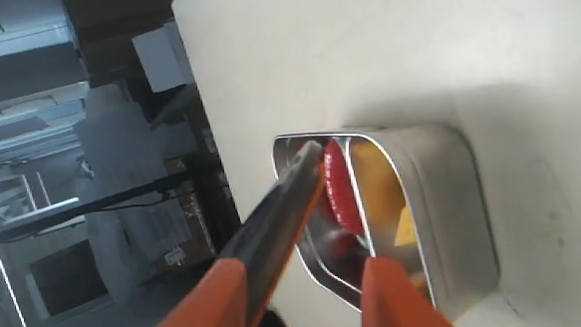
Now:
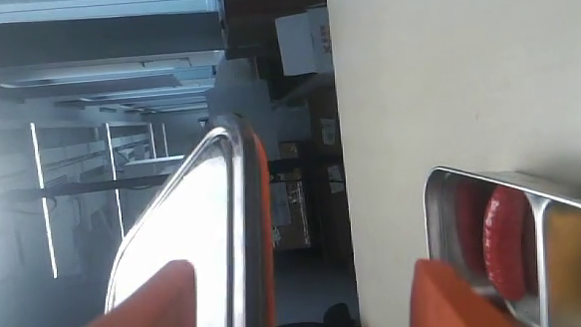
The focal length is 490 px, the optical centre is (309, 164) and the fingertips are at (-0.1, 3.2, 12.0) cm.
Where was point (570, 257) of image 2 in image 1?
[379, 182]
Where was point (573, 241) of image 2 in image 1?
[377, 168]
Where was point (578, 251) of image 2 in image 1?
[380, 174]
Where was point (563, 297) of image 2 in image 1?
[377, 213]
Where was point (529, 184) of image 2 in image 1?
[341, 131]
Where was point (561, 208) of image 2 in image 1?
[359, 142]
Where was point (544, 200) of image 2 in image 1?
[347, 139]
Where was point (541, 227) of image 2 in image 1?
[350, 161]
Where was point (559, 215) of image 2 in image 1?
[360, 148]
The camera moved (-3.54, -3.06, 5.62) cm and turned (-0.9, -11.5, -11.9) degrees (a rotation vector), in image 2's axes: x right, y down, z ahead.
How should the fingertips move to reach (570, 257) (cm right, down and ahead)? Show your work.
Match in image 1: (379, 182)
Lens distortion: small
With the camera's turn undone = (379, 182) rotated by (0.9, 11.5, 11.9) degrees = (478, 200)
Disparity in x = 478 - 570 = -92 px
Pixels from centre = 478 - 309 = 169 px
Depth = (focal length * move right - pixels from centre * move ahead) / disparity = (490 * (-3.54) - 169 * 5.62) / (-92) = (-1734.6 - 949.78) / (-92) = -2684.38 / (-92) = 29.2 cm
Right of the camera ~ 15.4 cm
Down from the camera ~ 5.4 cm
Offset = (right, down, depth) - fingertips = (15.4, 5.4, 29.2) - (-0.1, 3.2, 12.0) = (15.5, 2.2, 17.2) cm
Between the fingers? no
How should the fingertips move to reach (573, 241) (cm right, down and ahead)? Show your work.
Match in image 1: (377, 168)
Lens distortion: small
With the camera's turn undone = (377, 168) rotated by (0.9, 11.5, 11.9) degrees = (479, 186)
Disparity in x = 479 - 573 = -94 px
Pixels from centre = 479 - 309 = 170 px
Depth = (focal length * move right - pixels from centre * move ahead) / disparity = (490 * (-3.54) - 170 * 5.62) / (-94) = (-1734.6 - 955.4) / (-94) = -2690 / (-94) = 28.6 cm
Right of the camera ~ 15.3 cm
Down from the camera ~ 4.4 cm
Offset = (right, down, depth) - fingertips = (15.3, 4.4, 28.6) - (-0.1, 3.2, 12.0) = (15.4, 1.2, 16.6) cm
Between the fingers? no
